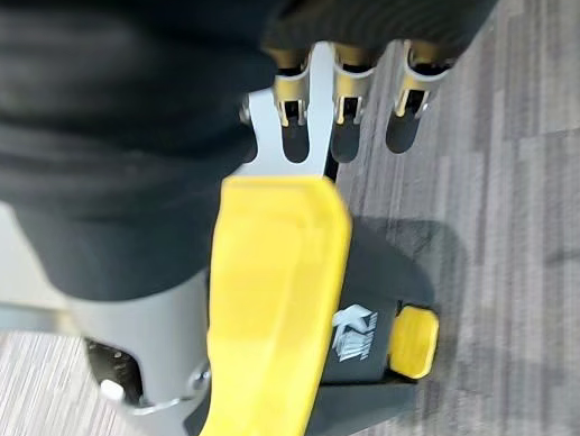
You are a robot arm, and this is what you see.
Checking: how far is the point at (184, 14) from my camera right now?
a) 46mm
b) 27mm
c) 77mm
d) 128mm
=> a) 46mm
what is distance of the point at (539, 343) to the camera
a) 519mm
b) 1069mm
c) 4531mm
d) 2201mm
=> a) 519mm
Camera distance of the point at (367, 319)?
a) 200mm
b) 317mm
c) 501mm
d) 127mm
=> c) 501mm
